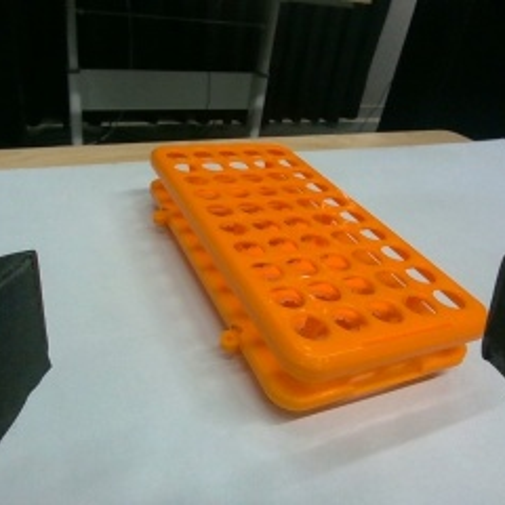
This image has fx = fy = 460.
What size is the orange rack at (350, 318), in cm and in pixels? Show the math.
Actual size ≈ 21.9 cm
Edges: (158, 174), (411, 380)
Size in pixels = √((411 - 158)² + (380 - 174)²) = 326 px
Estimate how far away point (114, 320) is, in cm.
27.0
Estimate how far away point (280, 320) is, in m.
0.214
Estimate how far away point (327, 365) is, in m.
0.200
